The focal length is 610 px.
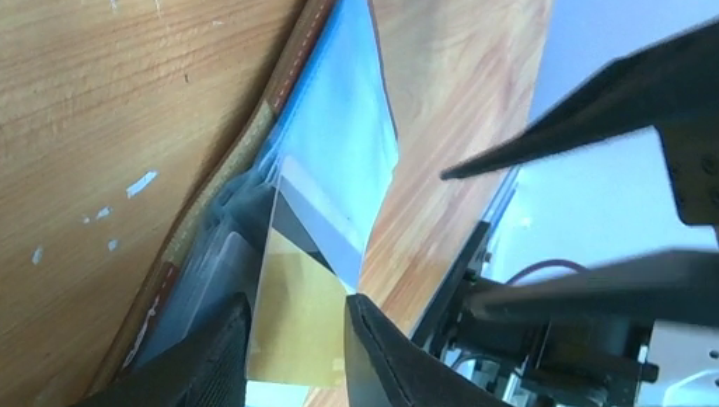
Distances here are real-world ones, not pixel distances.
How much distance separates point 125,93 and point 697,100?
0.134 metres

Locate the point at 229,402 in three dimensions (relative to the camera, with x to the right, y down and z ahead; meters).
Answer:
(-0.028, 0.043, 0.126)

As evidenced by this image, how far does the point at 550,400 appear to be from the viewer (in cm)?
45.6

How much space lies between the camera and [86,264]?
10.8 cm

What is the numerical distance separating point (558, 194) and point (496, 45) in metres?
0.396

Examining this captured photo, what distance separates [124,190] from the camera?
0.113 meters

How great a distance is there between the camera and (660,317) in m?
0.168

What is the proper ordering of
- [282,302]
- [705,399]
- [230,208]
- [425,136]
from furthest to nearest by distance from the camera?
[705,399], [425,136], [282,302], [230,208]

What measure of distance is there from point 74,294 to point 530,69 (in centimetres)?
55.3

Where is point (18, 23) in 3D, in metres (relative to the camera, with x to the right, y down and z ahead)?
(-0.049, -0.026, 0.083)

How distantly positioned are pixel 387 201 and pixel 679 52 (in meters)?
0.135

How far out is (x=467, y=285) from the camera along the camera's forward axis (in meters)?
0.495

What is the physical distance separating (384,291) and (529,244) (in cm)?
53.9

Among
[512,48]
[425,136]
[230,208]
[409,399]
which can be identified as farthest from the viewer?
[512,48]

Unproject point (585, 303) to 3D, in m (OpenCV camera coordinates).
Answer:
(0.063, 0.028, 0.176)

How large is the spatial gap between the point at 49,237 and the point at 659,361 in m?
0.418

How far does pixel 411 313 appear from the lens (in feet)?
1.296

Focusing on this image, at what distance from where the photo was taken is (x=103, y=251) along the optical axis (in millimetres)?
111

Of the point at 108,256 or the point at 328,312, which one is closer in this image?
the point at 108,256

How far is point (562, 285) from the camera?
7.39 inches

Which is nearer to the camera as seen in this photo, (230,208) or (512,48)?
(230,208)

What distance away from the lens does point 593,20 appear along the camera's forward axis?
2.187 ft
